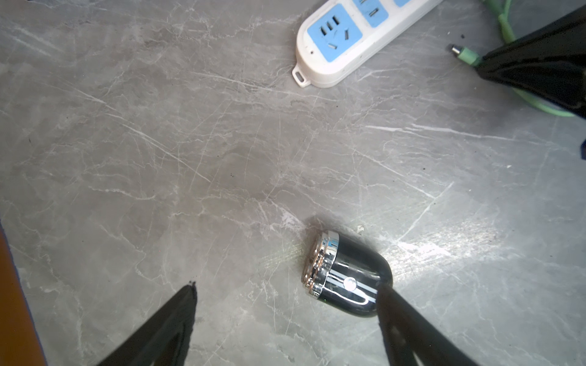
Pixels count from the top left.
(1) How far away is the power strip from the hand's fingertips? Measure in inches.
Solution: 7.4 inches
